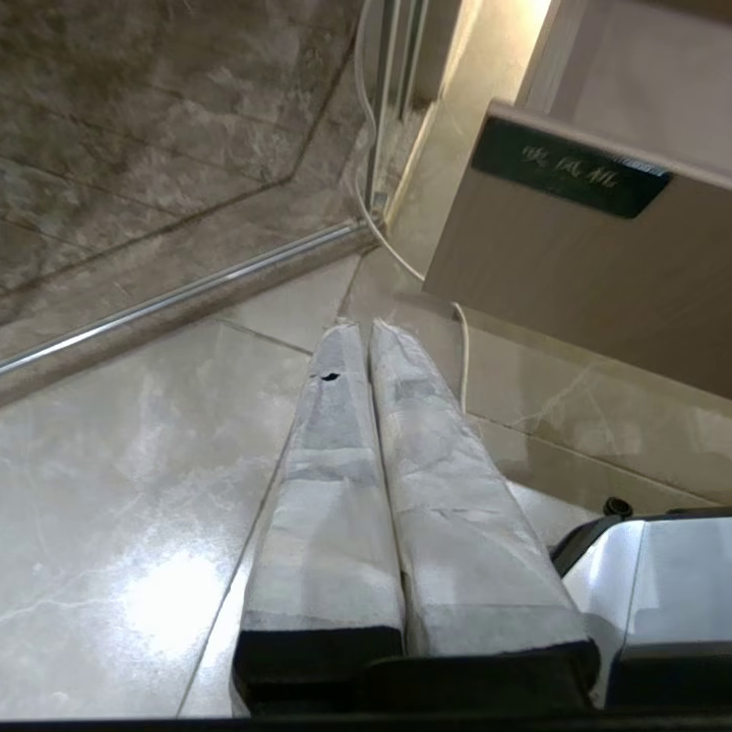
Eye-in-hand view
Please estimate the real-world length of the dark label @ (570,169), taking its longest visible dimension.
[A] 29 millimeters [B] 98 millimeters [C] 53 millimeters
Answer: [B]
